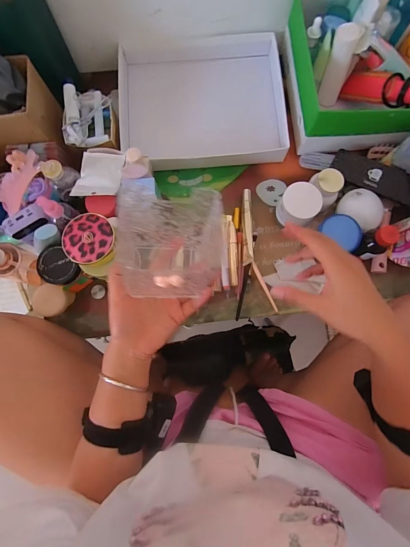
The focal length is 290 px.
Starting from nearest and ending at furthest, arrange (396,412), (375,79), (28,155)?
(396,412)
(28,155)
(375,79)

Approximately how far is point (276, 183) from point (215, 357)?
47.8cm

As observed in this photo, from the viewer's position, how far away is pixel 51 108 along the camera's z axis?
0.50 m

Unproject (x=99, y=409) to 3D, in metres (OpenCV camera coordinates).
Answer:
(-0.124, 0.159, 0.334)

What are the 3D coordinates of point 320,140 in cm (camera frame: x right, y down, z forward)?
(20.9, -23.9, 51.6)

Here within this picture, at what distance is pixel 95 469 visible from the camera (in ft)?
1.03

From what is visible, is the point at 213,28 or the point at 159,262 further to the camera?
the point at 213,28

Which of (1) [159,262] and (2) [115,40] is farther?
(2) [115,40]

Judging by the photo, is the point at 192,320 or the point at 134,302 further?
the point at 192,320

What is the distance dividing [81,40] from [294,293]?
1.911 ft

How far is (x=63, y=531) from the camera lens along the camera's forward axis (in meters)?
0.23

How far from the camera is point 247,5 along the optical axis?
1.680 feet

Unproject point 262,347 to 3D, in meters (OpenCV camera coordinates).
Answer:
(0.159, 0.204, 0.791)

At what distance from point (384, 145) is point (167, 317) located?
1.575 feet

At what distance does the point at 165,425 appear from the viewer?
377 mm

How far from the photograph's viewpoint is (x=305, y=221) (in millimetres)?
467

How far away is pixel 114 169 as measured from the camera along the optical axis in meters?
0.47

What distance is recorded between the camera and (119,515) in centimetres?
26.0

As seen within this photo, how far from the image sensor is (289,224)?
0.34 metres

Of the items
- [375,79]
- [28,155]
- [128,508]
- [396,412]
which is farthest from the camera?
[375,79]

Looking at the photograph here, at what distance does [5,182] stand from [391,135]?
644mm

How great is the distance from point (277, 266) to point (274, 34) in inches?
17.32

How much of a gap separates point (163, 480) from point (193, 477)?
0.106 ft
